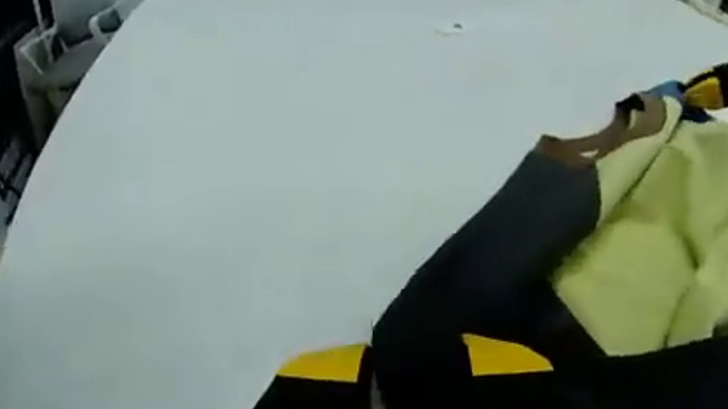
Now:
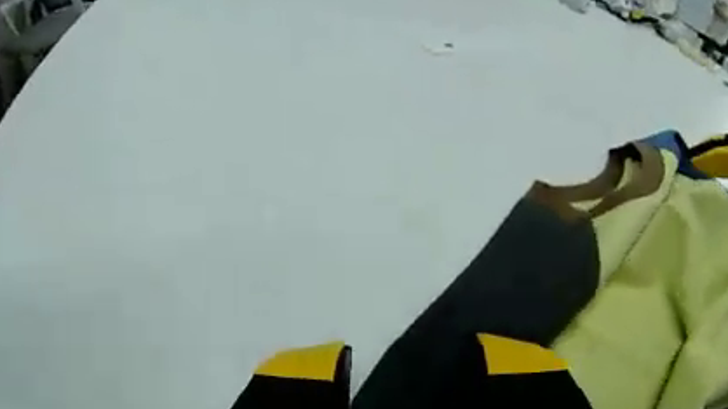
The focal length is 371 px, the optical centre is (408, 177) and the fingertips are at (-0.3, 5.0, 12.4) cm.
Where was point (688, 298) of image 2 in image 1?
[696, 230]
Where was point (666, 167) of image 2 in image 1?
[668, 112]
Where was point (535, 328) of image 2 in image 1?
[540, 265]
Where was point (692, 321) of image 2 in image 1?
[702, 251]
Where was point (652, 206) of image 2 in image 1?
[654, 146]
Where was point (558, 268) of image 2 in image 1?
[562, 210]
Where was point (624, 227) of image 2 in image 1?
[624, 165]
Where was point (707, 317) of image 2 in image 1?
[716, 247]
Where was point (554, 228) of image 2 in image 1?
[559, 175]
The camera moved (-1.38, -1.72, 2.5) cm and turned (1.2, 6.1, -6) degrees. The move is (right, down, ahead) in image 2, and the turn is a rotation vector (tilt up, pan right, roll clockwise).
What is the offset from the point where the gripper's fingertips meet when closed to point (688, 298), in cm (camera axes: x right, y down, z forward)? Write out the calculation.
In image 1: (696, 230)
Lens distortion: too large to triangulate
Depth ~ 16.7 cm
Right of the camera ~ 16.9 cm
Down from the camera ~ 7.3 cm
Offset = (right, down, depth) - fingertips = (16.9, 7.3, 16.7) - (-0.3, 5.0, 12.4) = (17.2, 2.3, 4.3) cm
Would closing now pinch that exact spot? no
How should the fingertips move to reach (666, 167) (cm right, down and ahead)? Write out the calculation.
In image 1: (668, 112)
Lens distortion: too large to triangulate
Depth ~ 23.0 cm
Right of the camera ~ 19.4 cm
Down from the camera ~ -0.7 cm
Offset = (right, down, depth) - fingertips = (19.4, -0.7, 23.0) - (-0.3, 5.0, 12.4) = (19.7, -5.7, 10.6) cm
Would closing now pinch that exact spot? no
